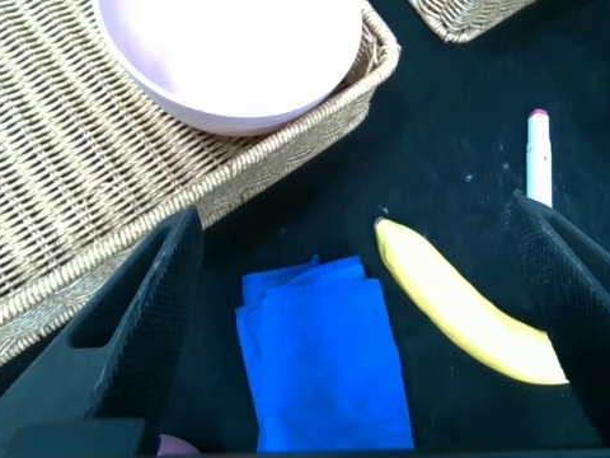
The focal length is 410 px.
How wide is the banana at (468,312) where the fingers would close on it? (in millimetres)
36 mm
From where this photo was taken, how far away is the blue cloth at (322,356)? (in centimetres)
23.3 cm
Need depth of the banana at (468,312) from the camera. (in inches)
10.5 in
